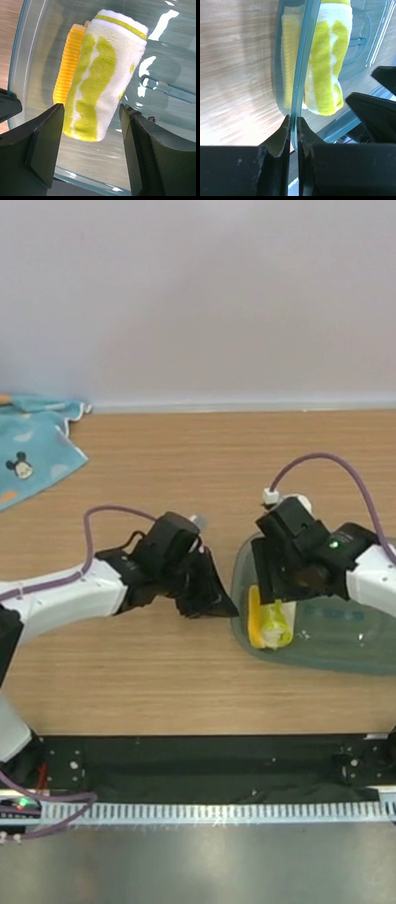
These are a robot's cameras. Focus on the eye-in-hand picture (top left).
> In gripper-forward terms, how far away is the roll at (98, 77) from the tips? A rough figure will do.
approximately 1 inch
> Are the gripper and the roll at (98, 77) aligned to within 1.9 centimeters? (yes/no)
yes
